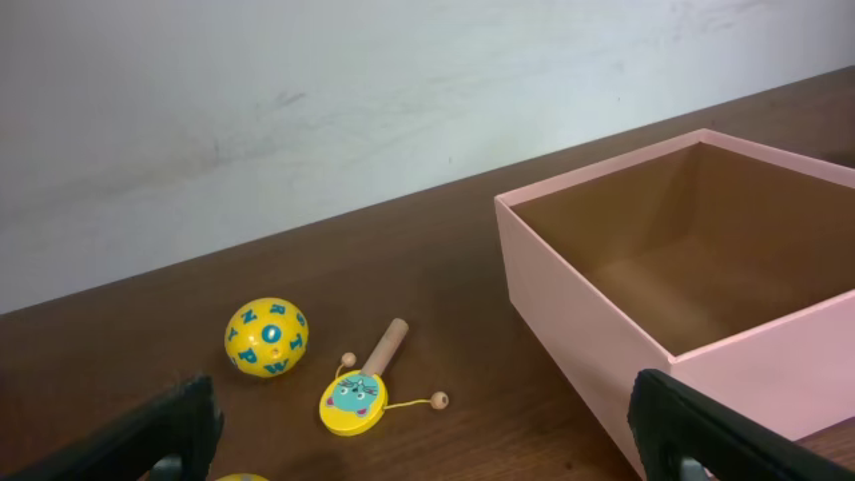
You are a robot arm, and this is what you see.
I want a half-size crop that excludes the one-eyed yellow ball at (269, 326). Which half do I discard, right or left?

left

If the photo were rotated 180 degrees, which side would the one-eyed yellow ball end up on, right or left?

right

